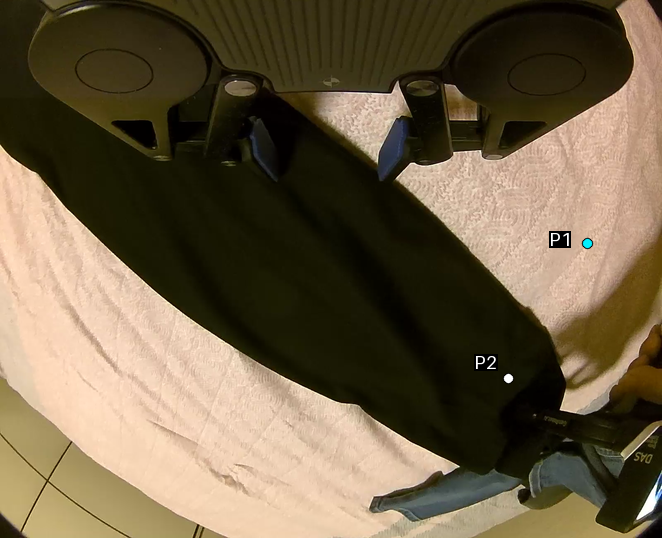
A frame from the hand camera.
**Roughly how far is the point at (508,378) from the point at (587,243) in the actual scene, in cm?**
13.0

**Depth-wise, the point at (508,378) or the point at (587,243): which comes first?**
point at (587,243)

